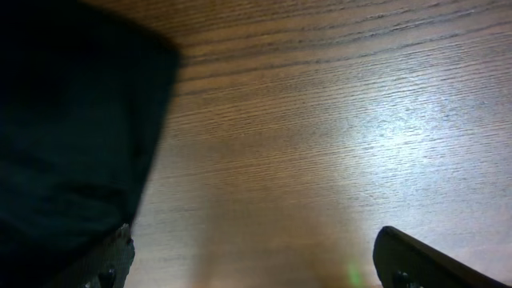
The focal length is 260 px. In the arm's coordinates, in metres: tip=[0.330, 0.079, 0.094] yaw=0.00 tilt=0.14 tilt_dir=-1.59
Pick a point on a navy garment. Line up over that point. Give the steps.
Navy garment: pixel (90, 67)
Spot straight below the gripper: (255, 112)
Gap right in the image ≈ -0.106 m
Gap up in the image ≈ 0.032 m
Image right, in the arm's axes = (cos(yaw), sin(yaw)) = (cos(0.00), sin(0.00)) = (1.000, 0.000)
Image up, in the arm's axes = (-sin(yaw), cos(yaw)) = (0.000, 1.000)
Move = gap right · image right + gap up · image up = -0.106 · (1.000, 0.000) + 0.032 · (0.000, 1.000) = (-0.106, 0.032) m
Target = tip + move = (0.330, 0.079) + (-0.106, 0.032) = (0.224, 0.111) m
Length of the move = √((-0.106)² + 0.032²) = 0.111 m
Already lined up (within 0.02 m)? 0.111 ≥ 0.02, so no
